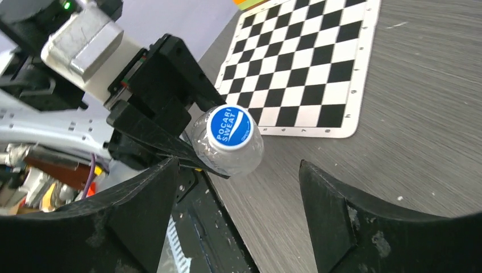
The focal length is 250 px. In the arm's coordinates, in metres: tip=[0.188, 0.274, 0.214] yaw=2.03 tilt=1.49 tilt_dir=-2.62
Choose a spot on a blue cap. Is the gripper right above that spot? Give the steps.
Blue cap: pixel (229, 120)
Where the gripper would land: (348, 228)
Error right in the image ≈ 0.003 m
Error up in the image ≈ 0.025 m
Image right, in the arm's axes = (cos(yaw), sin(yaw)) = (cos(2.03), sin(2.03)) = (-0.443, 0.896)
Image up, in the arm's axes = (-sin(yaw), cos(yaw)) = (-0.896, -0.443)
Move = error right * image right + error up * image up = 0.003 * (-0.443, 0.896) + 0.025 * (-0.896, -0.443) = (-0.024, -0.008) m
Goal = tip + move = (0.188, 0.274) + (-0.024, -0.008) = (0.164, 0.266) m
Distance to move = sqrt((-0.024)^2 + (-0.008)^2) = 0.025 m
Lined up (within 0.02 m)? 0.025 >= 0.02, so no
